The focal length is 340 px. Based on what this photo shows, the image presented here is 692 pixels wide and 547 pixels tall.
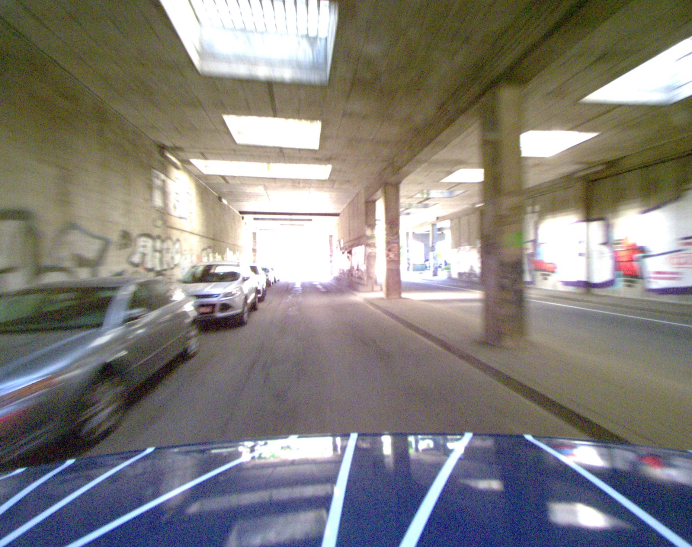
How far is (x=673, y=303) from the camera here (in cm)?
1034

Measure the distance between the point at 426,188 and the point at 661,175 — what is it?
7.96m

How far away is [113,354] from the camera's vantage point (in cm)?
340

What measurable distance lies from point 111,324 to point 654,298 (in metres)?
14.7

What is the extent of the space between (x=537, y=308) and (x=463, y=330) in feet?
18.6

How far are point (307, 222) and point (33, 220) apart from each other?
2377 centimetres

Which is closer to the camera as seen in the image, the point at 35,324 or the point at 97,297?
the point at 97,297

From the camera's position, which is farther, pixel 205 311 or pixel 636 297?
pixel 636 297

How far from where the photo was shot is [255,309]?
11029 mm

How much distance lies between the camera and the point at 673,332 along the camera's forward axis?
24.9 ft

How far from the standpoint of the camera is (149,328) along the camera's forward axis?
4.37 m

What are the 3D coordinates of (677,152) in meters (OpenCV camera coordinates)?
(9.90, -3.62, 9.74)

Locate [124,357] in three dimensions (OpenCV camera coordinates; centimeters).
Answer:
(-227, 85, 357)

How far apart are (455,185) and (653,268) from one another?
7472 mm

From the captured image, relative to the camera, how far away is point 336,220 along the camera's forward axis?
90.0 ft

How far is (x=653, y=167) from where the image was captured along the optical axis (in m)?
10.7

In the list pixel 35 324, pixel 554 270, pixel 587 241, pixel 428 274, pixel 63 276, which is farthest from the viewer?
pixel 428 274

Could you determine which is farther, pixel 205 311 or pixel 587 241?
pixel 587 241

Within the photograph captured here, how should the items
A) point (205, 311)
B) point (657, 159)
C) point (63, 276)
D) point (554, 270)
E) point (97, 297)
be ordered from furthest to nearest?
point (554, 270)
point (657, 159)
point (205, 311)
point (63, 276)
point (97, 297)

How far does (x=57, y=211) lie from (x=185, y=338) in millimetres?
3178

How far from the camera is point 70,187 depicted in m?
6.27

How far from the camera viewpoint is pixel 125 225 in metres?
8.20

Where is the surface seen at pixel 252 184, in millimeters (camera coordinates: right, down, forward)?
(-3926, -3787, 14272)
